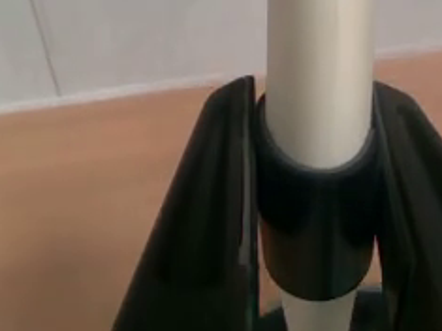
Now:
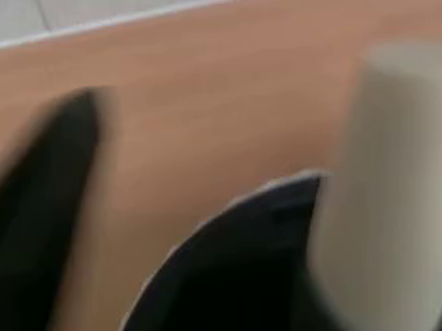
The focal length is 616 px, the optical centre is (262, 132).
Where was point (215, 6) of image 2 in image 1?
[217, 83]
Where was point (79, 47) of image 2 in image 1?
[86, 115]
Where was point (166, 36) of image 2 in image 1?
[170, 110]
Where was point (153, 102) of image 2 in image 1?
[155, 175]
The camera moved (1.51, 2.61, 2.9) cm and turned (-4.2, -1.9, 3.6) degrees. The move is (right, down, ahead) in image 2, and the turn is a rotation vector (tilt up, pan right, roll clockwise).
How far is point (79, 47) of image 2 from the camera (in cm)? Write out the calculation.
Match in image 1: (86, 115)
Lens distortion: small
Without the rotation = (86, 115) rotated by (4.2, 1.9, -3.6) degrees = (105, 80)
Parallax in y = 80 − 47 = 33 px
Pixels from centre = 80 − 132 = -52 px
Depth = (focal length × move down − pixels from centre × move ahead) ÷ parallax = (616 × 2.61 − (-52) × 2.9) ÷ 33 = (1607.76 − (-150.8)) ÷ 33 = 1758.56 ÷ 33 = 53.3 cm
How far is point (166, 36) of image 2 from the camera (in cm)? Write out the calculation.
Match in image 1: (170, 110)
Lens distortion: small
Without the rotation = (170, 110) rotated by (4.2, 1.9, -3.6) degrees = (188, 70)
Parallax in y = 70 − 36 = 34 px
Pixels from centre = 70 − 132 = -62 px
Depth = (focal length × move down − pixels from centre × move ahead) ÷ parallax = (616 × 2.61 − (-62) × 2.9) ÷ 34 = (1607.76 − (-179.8)) ÷ 34 = 1787.56 ÷ 34 = 52.6 cm
